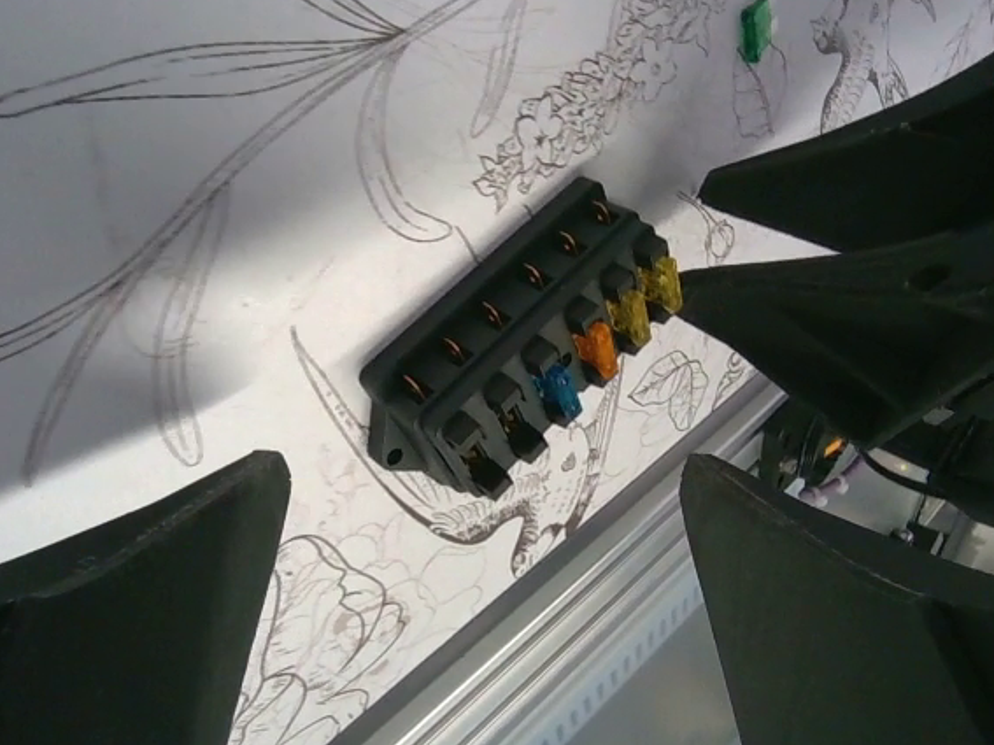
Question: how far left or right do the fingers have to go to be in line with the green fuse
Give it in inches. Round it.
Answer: right 4 inches

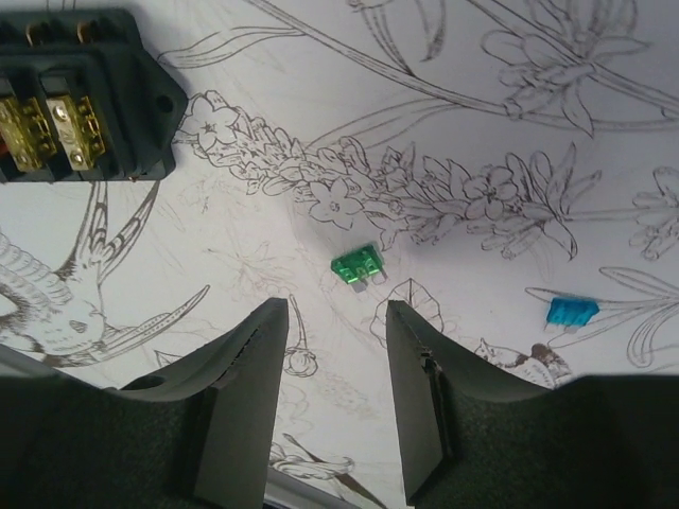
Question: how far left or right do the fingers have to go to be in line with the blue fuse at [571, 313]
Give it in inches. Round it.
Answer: right 4 inches

